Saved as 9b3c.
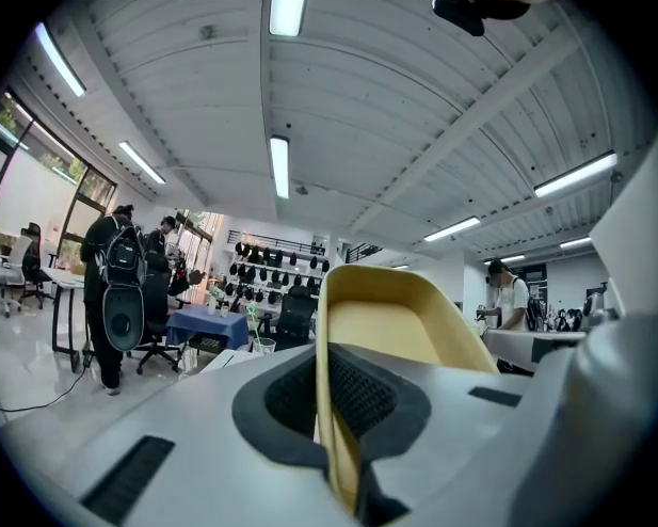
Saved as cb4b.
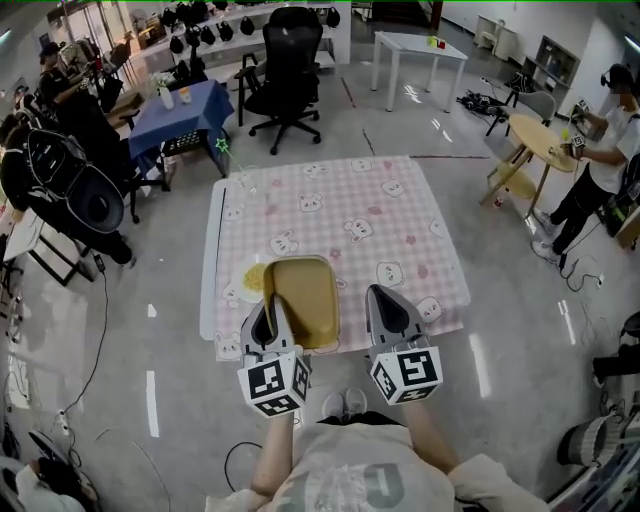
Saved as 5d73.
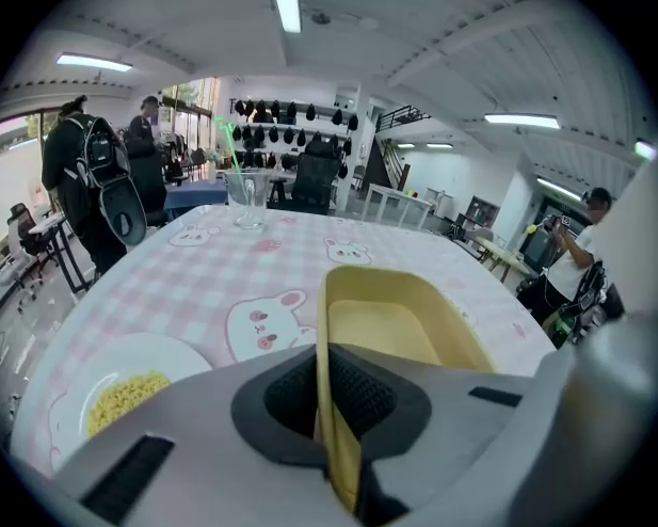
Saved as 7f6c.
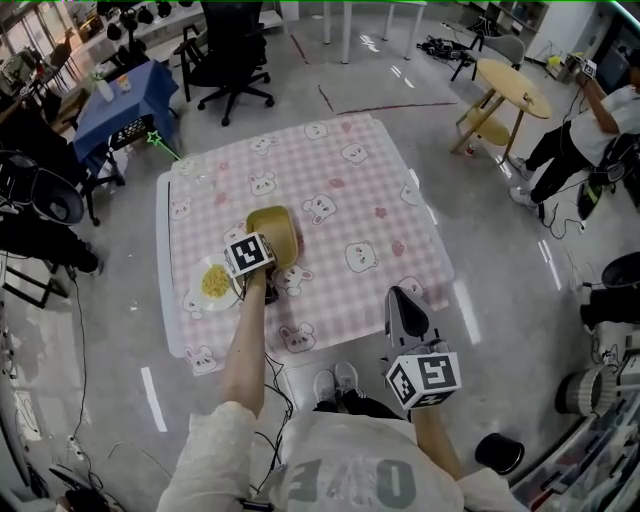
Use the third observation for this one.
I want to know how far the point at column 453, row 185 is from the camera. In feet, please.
Roughly 13.0 ft
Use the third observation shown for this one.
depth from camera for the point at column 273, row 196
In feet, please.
Roughly 6.1 ft
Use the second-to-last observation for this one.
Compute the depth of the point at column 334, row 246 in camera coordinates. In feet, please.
Roughly 1.0 ft
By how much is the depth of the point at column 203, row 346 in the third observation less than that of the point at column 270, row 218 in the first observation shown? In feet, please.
12.6 ft
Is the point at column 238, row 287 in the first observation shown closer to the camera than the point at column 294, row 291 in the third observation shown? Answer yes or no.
No
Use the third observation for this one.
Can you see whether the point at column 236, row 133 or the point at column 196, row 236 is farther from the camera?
The point at column 236, row 133
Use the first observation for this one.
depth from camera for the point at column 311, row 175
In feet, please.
Roughly 8.2 ft
